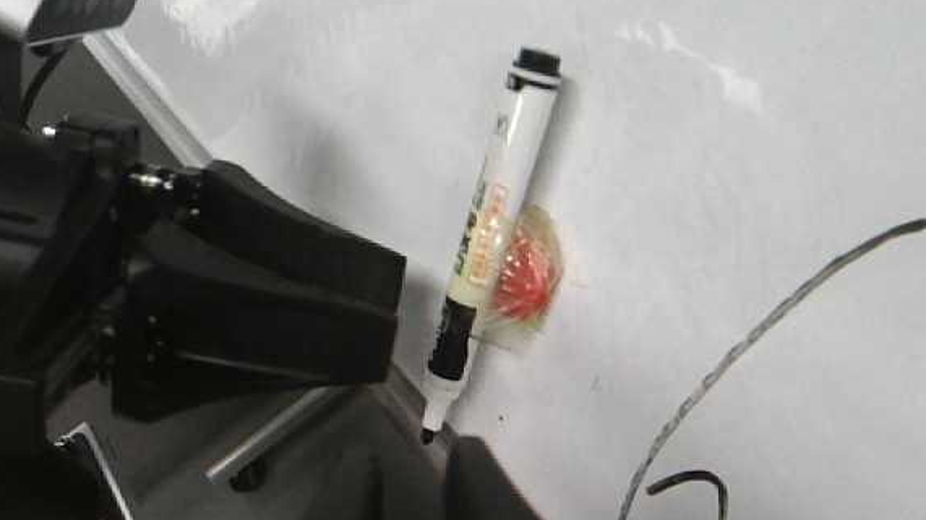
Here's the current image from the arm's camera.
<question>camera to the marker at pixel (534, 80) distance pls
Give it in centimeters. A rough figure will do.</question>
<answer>23 cm</answer>
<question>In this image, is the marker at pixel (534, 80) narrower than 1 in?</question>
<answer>yes</answer>
